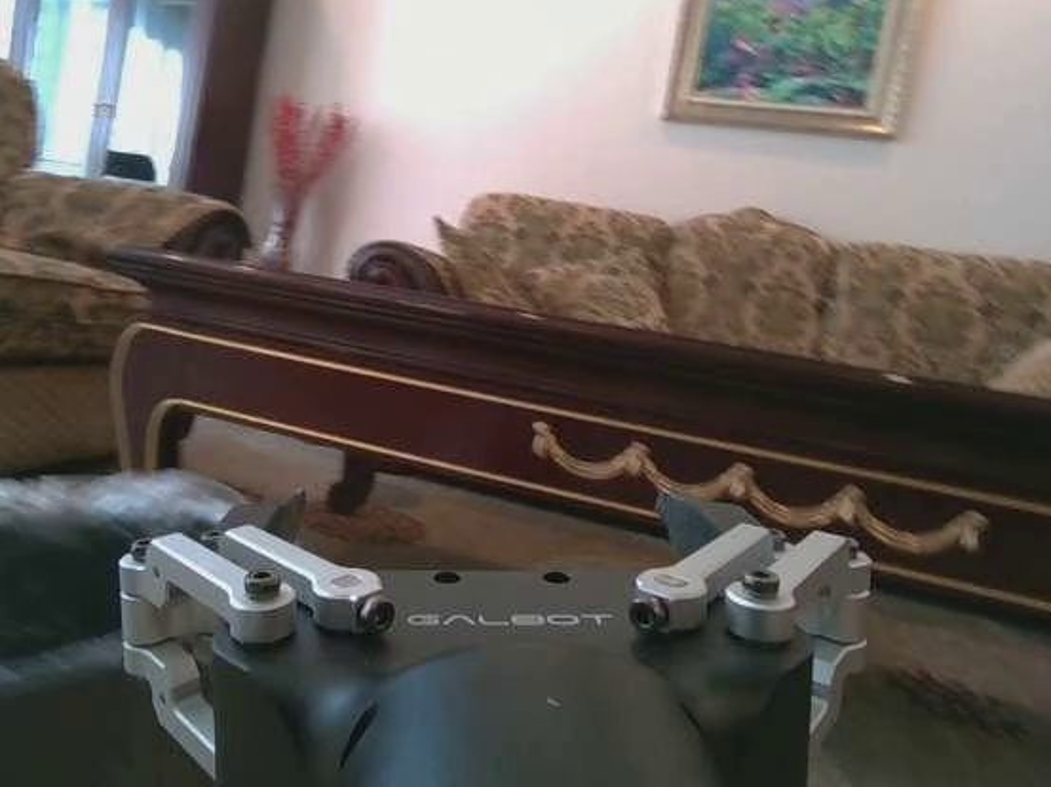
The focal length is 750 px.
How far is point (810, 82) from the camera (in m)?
2.676
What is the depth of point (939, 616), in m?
1.662
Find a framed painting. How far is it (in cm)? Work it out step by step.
Pixel: (793, 40)
Edges: (678, 26), (922, 47)
Size in pixels = √((922 - 678)² + (47 - 26)²) = 245 px
Physical size ≈ 83.5 cm
Distance = focal length × physical size / size in pixels = 750 × 83.5 / 245 = 255.6 cm
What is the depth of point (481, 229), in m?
2.719
